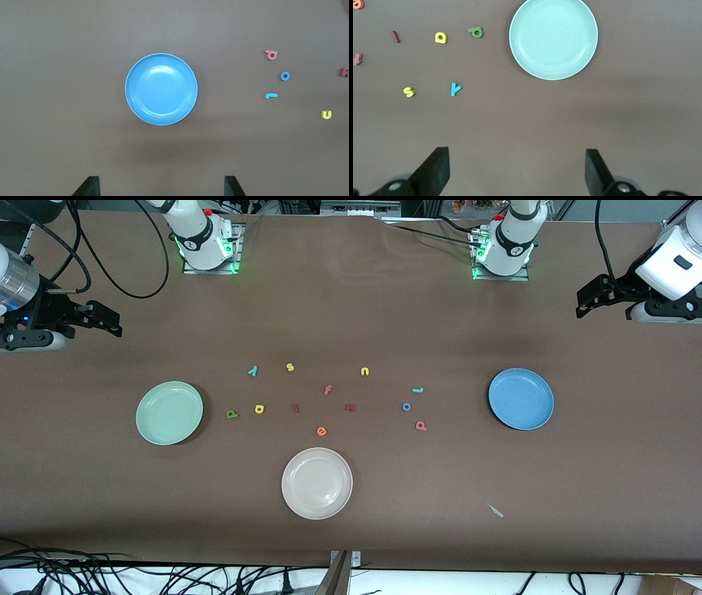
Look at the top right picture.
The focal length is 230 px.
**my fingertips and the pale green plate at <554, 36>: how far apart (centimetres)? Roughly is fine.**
40 centimetres

